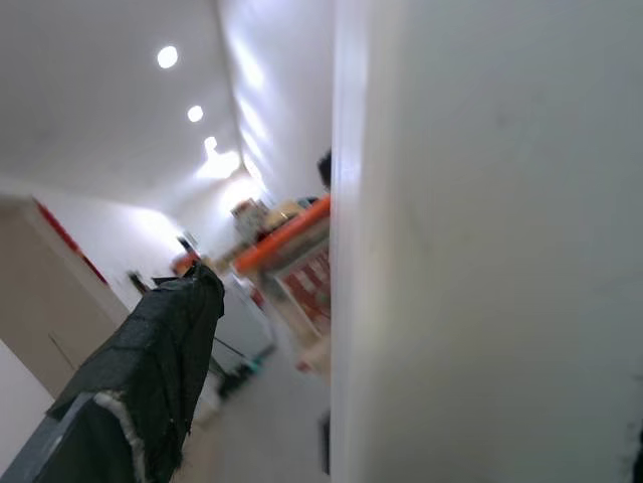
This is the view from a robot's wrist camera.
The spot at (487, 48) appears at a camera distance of two inches.
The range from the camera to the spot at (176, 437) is three inches.
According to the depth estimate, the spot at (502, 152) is two inches from the camera.
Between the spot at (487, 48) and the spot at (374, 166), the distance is one inch.
